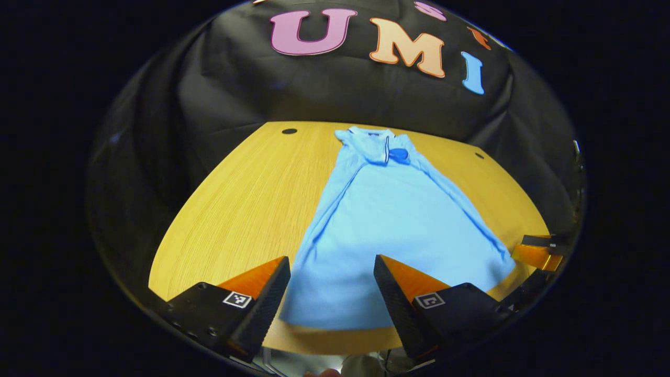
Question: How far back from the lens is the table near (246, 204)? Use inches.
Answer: 10.2

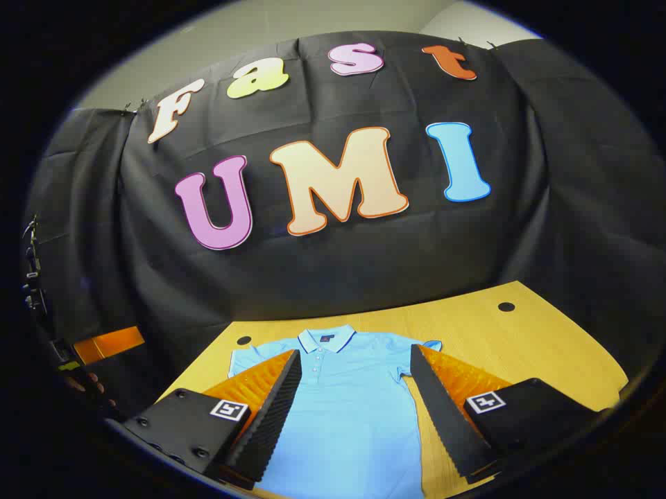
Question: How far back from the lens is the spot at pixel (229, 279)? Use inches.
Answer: 27.3

